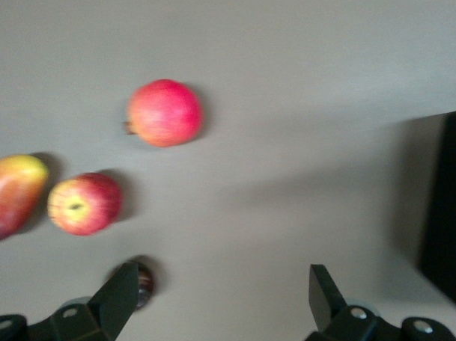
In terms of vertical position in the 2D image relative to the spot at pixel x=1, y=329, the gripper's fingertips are further up.
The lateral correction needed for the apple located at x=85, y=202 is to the left.
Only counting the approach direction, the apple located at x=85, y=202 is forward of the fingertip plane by 14.8cm.
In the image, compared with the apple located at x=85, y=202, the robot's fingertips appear lower.
